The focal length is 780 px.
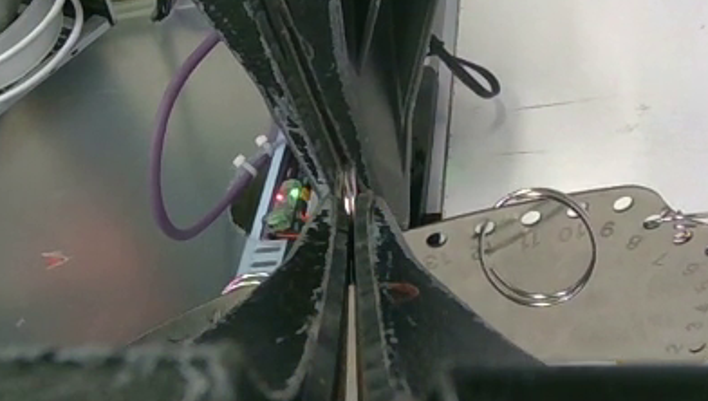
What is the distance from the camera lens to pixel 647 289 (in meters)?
0.163

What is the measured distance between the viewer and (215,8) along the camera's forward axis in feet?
0.505

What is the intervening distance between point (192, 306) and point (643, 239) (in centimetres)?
36.5

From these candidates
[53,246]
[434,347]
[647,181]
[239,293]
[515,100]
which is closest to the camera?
[434,347]

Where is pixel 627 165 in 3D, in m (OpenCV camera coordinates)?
(0.159, -0.021, 0.451)

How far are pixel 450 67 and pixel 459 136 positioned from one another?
0.053 m

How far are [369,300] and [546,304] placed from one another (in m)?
0.078

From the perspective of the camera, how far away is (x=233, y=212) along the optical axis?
1.737 ft

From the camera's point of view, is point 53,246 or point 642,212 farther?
point 53,246

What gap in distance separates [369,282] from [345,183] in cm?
6.0

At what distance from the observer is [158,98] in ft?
2.120

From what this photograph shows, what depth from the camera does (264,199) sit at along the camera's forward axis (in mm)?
529

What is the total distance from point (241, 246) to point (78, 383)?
1.567 ft

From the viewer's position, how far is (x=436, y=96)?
1.730ft

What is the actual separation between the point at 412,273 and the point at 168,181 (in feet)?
1.607

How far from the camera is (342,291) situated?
98 millimetres

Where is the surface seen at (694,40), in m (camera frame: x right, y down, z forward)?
(0.225, -0.105, 0.503)

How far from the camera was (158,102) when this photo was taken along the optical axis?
64.4 cm

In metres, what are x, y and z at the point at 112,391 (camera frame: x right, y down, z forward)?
(-0.010, 0.008, 0.033)

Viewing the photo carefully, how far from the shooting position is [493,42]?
56.5 cm

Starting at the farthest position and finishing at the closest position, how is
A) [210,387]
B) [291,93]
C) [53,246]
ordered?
1. [53,246]
2. [291,93]
3. [210,387]

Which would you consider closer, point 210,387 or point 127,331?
point 210,387
